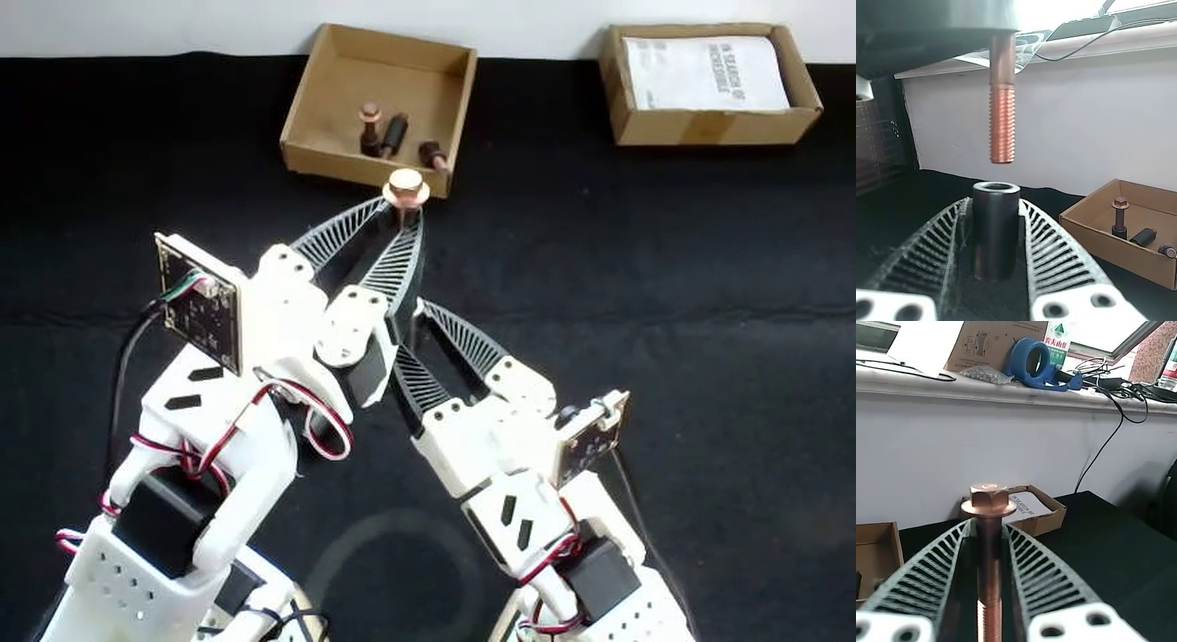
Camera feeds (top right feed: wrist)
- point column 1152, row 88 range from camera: 517 mm
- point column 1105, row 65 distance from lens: 549 mm
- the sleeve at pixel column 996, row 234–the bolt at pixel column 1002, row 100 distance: 55 mm
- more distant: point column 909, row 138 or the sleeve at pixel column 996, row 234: point column 909, row 138
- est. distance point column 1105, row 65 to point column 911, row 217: 471 mm
